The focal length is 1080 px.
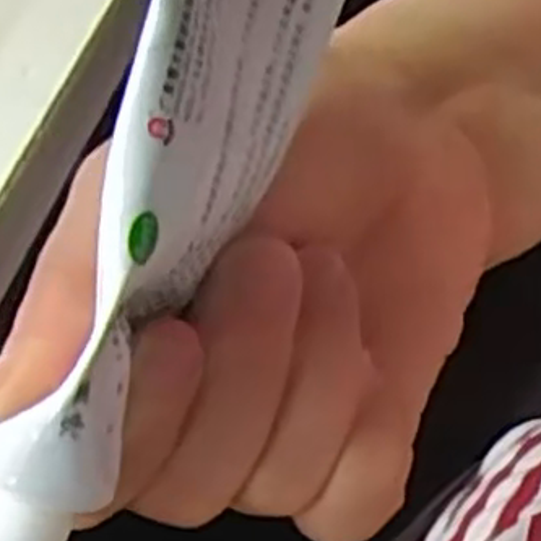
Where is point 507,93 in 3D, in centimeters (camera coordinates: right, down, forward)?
(4.7, -3.5, 22.3)

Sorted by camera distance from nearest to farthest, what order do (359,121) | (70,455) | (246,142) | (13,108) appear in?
1. (70,455)
2. (246,142)
3. (359,121)
4. (13,108)

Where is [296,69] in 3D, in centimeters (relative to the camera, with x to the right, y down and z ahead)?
(0.4, -3.3, 18.1)

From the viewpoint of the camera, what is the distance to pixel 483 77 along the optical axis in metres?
0.221

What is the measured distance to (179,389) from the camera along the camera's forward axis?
16.6 centimetres

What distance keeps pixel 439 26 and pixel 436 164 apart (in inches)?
1.28

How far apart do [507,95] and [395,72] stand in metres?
0.029

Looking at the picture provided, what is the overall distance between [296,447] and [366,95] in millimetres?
65

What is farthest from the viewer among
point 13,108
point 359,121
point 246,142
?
point 13,108

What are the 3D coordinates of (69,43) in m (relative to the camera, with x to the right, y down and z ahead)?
(-0.059, -0.066, 0.314)

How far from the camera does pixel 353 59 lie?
0.665ft

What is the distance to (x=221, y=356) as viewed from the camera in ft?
0.553

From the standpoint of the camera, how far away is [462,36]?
8.71 inches

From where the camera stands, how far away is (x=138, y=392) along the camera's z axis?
16.4 centimetres

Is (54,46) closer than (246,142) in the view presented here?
No

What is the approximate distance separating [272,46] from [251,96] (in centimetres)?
1.0

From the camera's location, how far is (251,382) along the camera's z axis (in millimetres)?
170

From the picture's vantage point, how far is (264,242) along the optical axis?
177 millimetres

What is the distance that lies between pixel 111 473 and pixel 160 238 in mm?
35

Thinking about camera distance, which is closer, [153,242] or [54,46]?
[153,242]

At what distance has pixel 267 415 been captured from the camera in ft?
0.570
